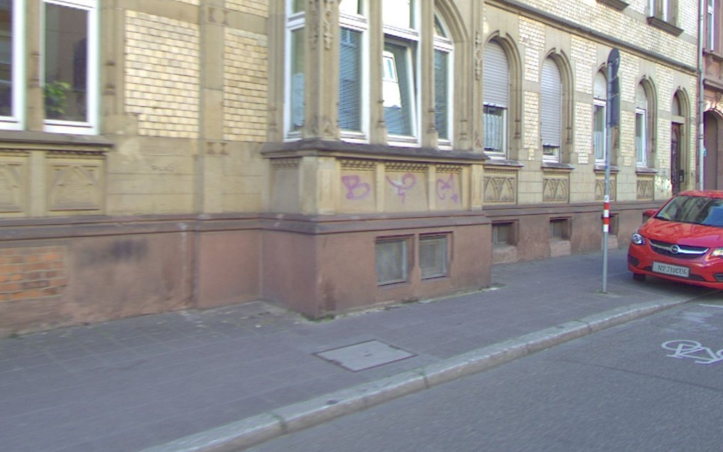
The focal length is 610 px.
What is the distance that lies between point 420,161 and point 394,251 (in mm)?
1168

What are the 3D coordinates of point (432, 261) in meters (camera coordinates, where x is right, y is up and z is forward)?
(0.90, -0.43, 8.11)

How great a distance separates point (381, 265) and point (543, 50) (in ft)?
22.1

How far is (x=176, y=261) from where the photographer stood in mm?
6547

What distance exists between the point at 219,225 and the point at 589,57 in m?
9.70

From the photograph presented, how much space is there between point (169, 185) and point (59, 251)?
134 cm

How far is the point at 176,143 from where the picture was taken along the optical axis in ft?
21.6

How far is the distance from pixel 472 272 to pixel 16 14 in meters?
6.22

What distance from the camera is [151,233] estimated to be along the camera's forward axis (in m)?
6.33

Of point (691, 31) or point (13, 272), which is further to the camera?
point (691, 31)

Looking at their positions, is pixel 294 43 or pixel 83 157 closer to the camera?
pixel 83 157

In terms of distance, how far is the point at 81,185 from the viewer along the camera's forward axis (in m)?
5.91

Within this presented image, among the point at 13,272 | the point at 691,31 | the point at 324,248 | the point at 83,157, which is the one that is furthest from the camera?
the point at 691,31

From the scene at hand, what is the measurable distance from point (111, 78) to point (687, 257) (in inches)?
322

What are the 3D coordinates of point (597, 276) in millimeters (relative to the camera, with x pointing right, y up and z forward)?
(3689, -750, 10115)

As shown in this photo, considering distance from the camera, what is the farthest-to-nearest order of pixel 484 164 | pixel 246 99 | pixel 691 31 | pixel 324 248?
pixel 691 31 > pixel 484 164 > pixel 246 99 > pixel 324 248

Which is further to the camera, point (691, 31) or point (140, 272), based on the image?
point (691, 31)

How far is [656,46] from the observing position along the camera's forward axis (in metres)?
15.8

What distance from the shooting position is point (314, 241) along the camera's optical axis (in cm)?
653

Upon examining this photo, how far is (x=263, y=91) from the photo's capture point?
283 inches

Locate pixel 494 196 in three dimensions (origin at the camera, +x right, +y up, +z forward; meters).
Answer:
(2.33, 0.53, 11.11)

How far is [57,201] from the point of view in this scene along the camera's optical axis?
5733 mm

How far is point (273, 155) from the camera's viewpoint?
284 inches
